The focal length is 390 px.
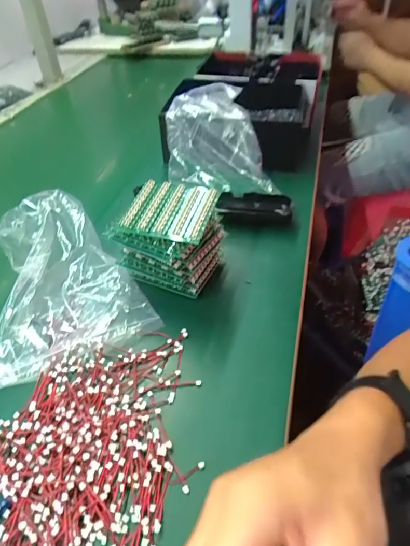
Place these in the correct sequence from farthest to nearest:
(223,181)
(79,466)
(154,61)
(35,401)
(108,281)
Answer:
(154,61)
(223,181)
(108,281)
(35,401)
(79,466)

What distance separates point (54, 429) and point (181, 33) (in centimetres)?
148.8

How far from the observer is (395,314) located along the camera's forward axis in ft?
1.951

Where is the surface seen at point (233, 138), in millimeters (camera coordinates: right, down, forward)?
(45, -211, 606)

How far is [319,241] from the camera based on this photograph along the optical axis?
1.155 metres

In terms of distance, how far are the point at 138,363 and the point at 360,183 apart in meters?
0.940

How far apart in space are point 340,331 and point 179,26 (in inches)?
47.86

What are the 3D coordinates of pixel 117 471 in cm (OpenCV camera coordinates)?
(-6.9, 15.7, 30.6)

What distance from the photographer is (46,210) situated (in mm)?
449

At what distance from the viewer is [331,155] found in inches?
43.17

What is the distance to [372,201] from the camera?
49.33 inches

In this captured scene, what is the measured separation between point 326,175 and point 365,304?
0.405 m

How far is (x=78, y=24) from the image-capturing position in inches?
64.32

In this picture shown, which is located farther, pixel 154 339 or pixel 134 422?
pixel 154 339

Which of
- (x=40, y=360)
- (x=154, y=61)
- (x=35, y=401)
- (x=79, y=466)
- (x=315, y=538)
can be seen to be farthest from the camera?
(x=154, y=61)

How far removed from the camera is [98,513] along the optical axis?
284 millimetres

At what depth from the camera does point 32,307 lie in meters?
0.450

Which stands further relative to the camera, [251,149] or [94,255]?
[251,149]

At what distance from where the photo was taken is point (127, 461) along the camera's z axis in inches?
12.15

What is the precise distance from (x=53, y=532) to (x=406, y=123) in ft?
3.780

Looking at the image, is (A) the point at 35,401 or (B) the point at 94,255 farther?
(B) the point at 94,255

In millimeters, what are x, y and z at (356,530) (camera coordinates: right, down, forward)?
(65, 111, 167)

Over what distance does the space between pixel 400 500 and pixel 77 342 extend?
30.7cm
